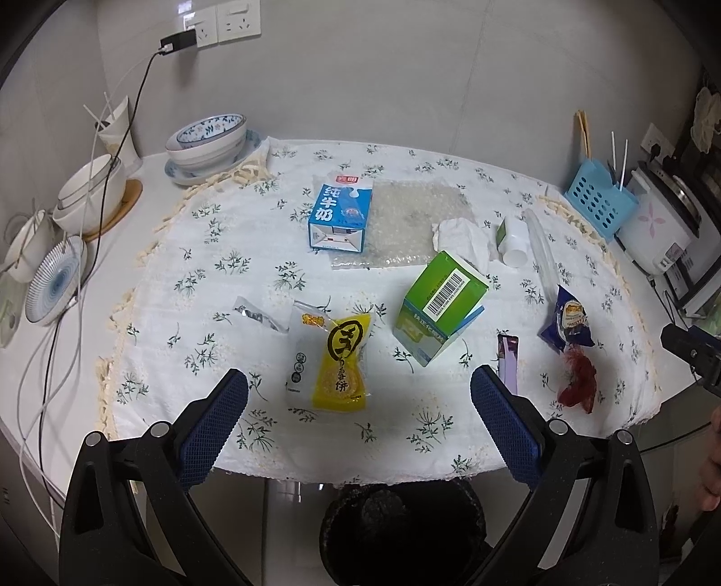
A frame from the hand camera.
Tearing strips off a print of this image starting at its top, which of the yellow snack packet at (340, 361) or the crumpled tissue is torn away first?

the crumpled tissue

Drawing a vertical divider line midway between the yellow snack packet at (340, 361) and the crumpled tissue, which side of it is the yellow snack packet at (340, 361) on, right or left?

left

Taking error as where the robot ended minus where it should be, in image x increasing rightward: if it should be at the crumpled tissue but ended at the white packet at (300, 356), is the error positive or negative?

negative

